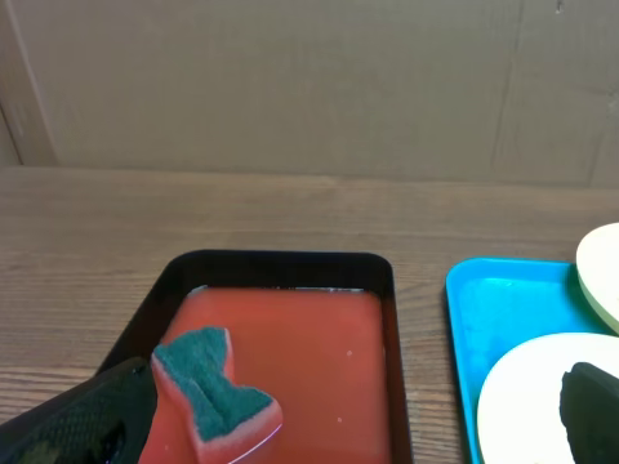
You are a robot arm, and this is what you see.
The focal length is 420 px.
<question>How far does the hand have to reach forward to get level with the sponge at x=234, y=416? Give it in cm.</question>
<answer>9.7 cm.</answer>
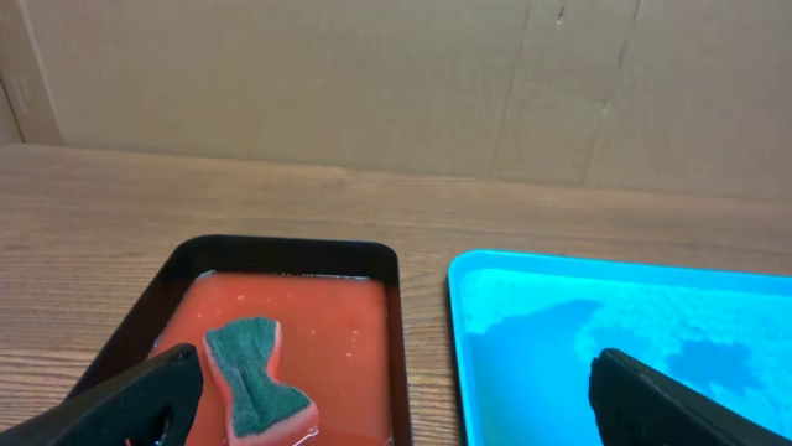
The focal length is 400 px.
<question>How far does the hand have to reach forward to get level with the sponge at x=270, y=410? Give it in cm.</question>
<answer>8.5 cm.</answer>
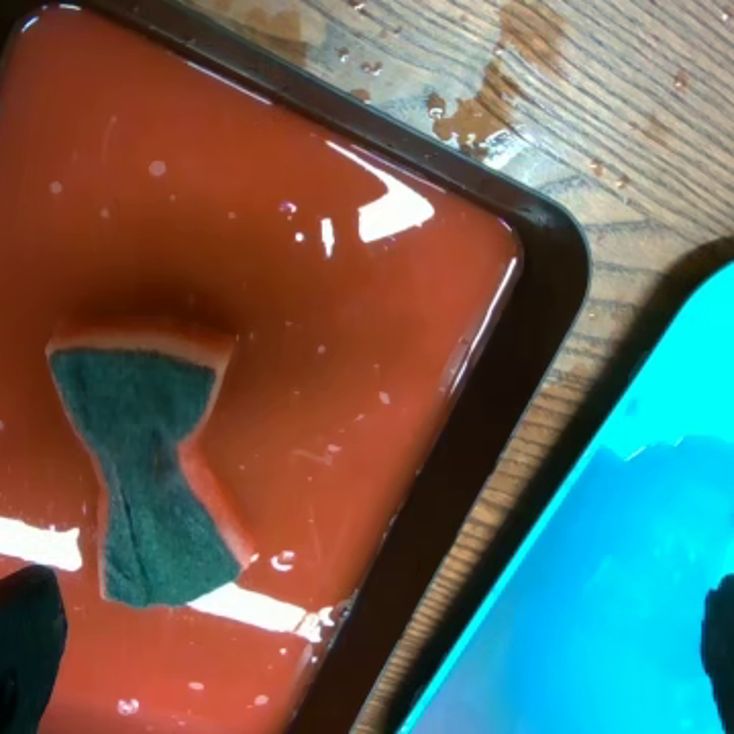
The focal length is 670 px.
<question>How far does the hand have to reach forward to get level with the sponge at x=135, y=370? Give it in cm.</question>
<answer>10.1 cm.</answer>
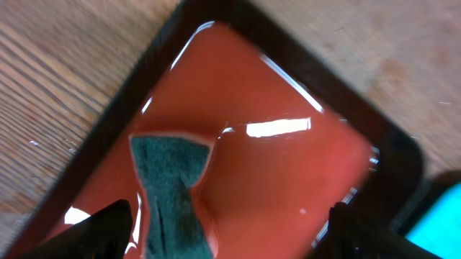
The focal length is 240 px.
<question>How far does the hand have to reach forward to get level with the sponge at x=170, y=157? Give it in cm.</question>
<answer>4.7 cm.</answer>
